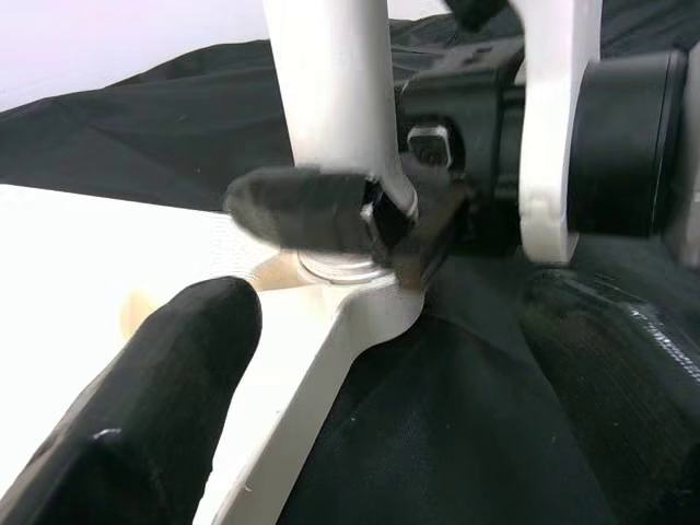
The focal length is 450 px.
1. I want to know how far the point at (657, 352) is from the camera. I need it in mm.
65
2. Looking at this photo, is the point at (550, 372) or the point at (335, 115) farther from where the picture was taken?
point at (335, 115)
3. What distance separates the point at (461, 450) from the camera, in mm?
175
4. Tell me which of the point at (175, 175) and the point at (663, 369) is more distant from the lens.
point at (175, 175)
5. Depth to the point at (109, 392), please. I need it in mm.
61
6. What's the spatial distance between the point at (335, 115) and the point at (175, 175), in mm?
268
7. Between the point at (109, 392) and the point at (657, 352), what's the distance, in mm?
78
